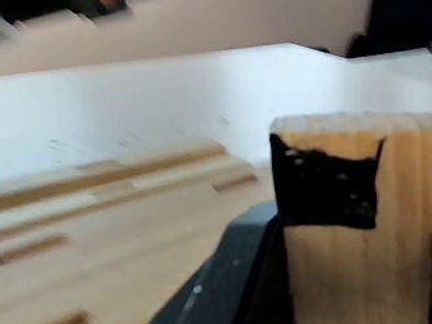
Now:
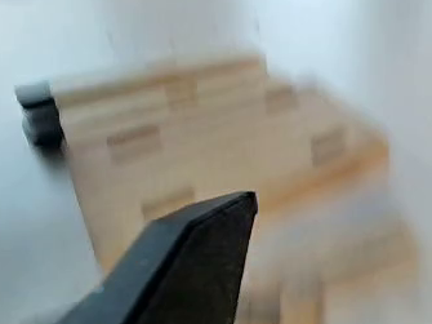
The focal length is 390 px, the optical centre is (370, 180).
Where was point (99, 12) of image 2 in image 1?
[56, 121]
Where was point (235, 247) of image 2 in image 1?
on the gripper
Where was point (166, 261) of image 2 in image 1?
on the gripper
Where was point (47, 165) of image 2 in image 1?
out of view
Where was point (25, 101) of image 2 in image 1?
out of view
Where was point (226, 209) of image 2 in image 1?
on the gripper
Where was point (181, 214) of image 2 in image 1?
on the gripper
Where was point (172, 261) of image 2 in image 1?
on the gripper
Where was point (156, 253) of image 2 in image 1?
on the gripper
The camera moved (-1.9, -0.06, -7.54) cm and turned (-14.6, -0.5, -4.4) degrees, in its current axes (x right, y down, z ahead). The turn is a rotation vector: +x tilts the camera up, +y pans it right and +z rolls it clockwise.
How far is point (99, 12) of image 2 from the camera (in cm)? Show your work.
Match in image 1: (56, 121)
Lens distortion: small
Corrected for the turn = (56, 121) rotated by (14.6, 0.5, 4.4) degrees = (45, -13)
Shift in x = 45 - 99 = -54 px
Pixels from centre = 45 - 370 = -325 px
Depth = (focal length * move right - pixels from centre * move ahead) / shift = (390 * (-1.9) - (-325) * (-7.54)) / (-54) = (-741 - 2450.5) / (-54) = -3191.5 / (-54) = 59.1 cm
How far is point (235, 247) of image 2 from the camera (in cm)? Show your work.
Match in image 1: it moves with the camera, so can't triangulate
Depth by eye ≈ 9.1 cm
